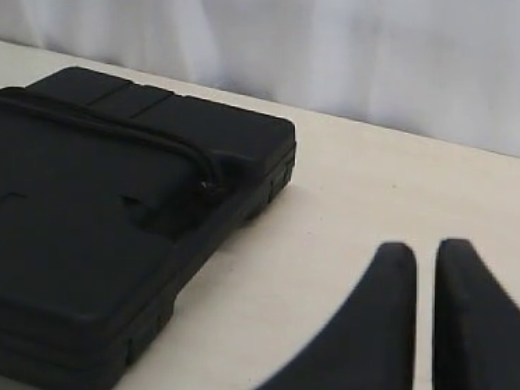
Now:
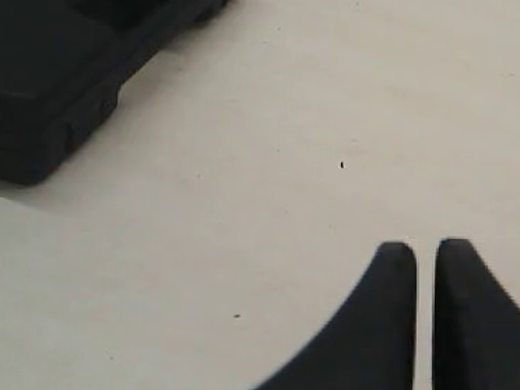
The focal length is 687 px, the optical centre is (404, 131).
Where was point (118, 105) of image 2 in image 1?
[174, 313]
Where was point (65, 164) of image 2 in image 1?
[125, 376]
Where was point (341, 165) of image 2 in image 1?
hidden
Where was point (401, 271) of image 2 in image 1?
on the gripper
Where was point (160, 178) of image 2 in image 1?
[213, 384]
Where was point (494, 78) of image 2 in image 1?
out of view
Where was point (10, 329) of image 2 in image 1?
out of view
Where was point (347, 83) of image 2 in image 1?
hidden
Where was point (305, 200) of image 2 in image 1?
out of view
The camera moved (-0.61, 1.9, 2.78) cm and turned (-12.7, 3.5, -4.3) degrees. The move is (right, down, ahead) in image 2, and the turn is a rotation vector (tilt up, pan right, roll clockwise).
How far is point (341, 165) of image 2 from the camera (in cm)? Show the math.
Match in image 1: hidden, so can't triangulate
Depth ≈ 42.8 cm
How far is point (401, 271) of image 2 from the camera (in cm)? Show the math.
Match in image 1: it moves with the camera, so can't triangulate
Depth ≈ 10.2 cm
